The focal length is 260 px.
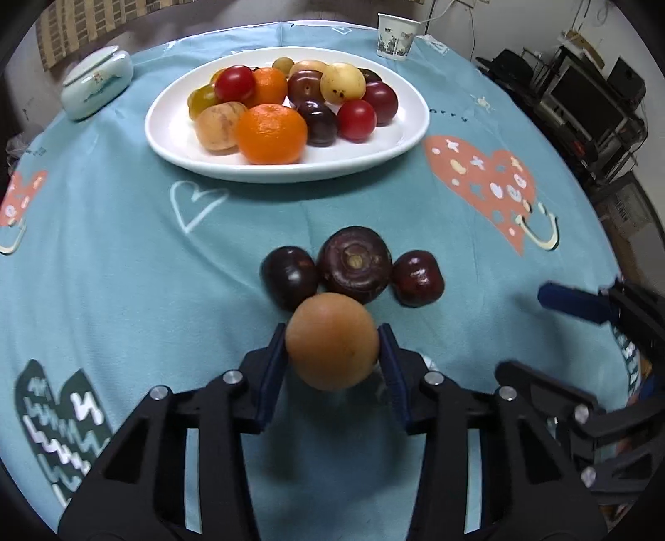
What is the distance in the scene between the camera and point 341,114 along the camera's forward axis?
0.558 ft

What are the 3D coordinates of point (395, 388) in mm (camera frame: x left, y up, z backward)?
(-23, -45, -83)

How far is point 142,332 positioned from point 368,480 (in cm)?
14.9

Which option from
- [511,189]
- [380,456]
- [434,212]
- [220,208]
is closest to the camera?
[380,456]

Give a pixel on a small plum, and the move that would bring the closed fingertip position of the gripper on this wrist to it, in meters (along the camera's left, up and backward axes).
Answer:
(288, 276), offset (0.020, 0.029, 0.010)

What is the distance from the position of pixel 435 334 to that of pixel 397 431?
2.40 inches

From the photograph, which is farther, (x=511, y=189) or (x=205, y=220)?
(x=511, y=189)

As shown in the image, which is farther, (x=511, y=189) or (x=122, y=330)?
(x=511, y=189)

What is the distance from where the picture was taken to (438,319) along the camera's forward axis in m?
0.143

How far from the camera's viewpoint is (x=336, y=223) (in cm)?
15.7

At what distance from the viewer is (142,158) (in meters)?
0.160

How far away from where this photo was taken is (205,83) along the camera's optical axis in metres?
0.201

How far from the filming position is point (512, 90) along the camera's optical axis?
694 mm

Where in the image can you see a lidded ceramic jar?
[97,83]

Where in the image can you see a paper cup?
(395, 37)

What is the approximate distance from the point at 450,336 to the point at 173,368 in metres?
0.161

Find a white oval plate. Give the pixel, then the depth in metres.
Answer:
(166, 124), 0.161 metres

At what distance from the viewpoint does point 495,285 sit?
15.9 cm

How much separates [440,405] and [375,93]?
217 mm

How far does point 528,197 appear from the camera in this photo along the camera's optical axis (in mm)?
207

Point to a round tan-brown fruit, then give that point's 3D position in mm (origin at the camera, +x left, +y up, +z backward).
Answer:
(332,341), at (0, -30, -98)

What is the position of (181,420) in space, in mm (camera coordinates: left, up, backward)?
(50, -52, -62)
